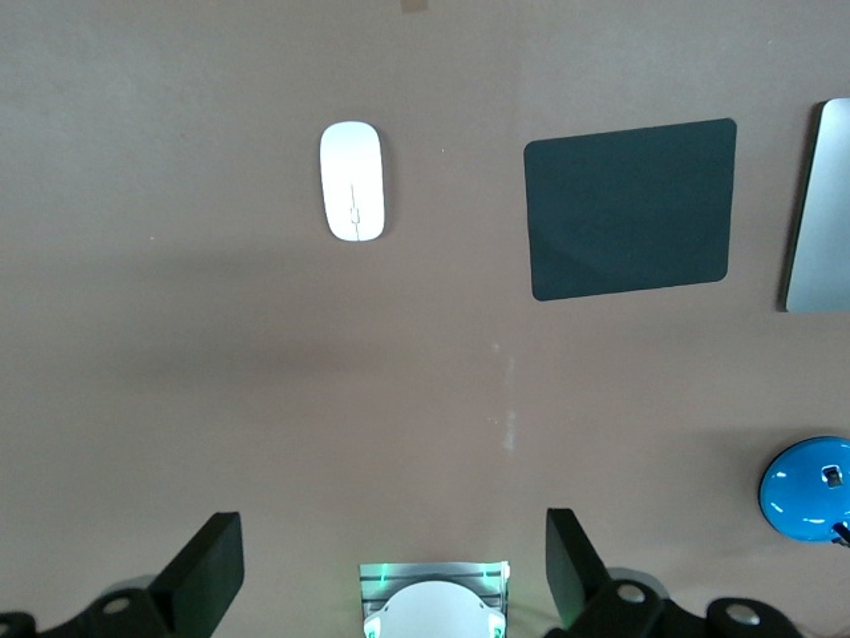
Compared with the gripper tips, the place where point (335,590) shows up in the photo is lower.
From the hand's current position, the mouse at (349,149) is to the left.
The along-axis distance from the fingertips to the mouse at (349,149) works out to 13.6 inches.
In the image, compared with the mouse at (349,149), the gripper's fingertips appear lower.
